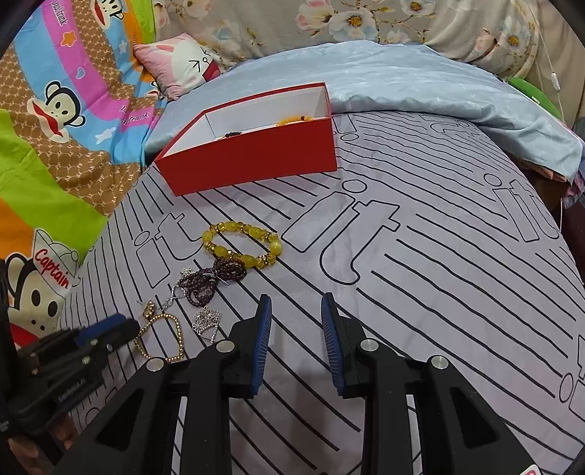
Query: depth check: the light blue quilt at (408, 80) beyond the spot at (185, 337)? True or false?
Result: true
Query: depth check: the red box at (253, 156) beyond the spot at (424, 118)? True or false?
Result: false
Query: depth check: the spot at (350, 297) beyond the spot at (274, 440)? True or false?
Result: true
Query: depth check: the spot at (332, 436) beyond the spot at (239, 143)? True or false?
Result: false
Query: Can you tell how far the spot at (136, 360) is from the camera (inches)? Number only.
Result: 6.2
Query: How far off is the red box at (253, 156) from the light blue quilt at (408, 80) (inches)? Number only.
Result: 16.8
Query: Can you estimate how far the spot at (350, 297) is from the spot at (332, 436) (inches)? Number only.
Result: 3.9
